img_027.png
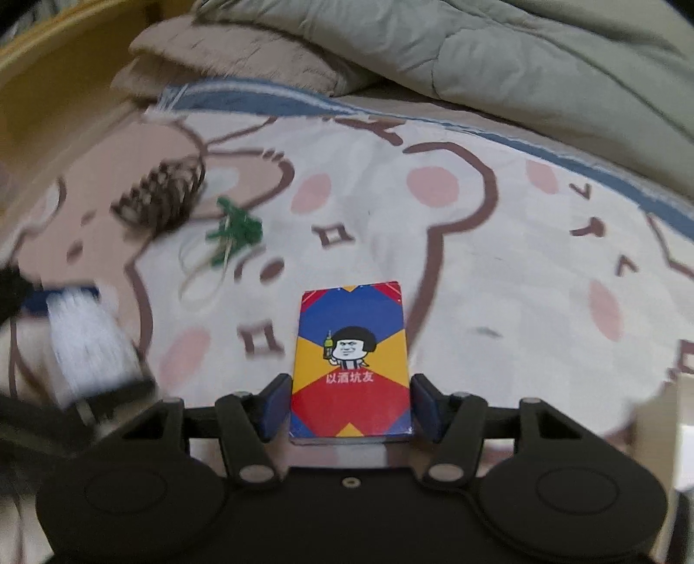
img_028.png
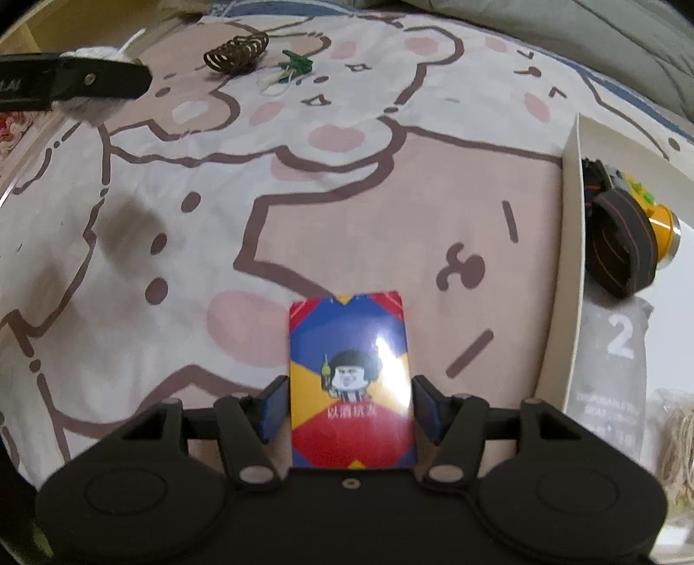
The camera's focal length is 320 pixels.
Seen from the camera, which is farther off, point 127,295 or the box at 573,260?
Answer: point 127,295
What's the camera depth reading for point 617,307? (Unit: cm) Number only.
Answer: 15.1
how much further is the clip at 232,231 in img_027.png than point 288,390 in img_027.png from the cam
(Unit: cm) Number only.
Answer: 10.6
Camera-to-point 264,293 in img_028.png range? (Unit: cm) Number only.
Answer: 19.1
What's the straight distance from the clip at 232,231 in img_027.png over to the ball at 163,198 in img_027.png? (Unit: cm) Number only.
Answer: 8.0
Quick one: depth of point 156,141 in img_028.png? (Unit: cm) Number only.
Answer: 27.8
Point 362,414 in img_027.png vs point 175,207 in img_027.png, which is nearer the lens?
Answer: point 362,414 in img_027.png
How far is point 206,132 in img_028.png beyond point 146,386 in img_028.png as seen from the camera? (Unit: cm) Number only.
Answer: 10.5
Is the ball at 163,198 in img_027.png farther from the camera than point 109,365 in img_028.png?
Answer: yes
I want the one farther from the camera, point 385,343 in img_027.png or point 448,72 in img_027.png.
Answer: point 448,72 in img_027.png
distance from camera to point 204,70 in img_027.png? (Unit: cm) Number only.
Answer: 35.8
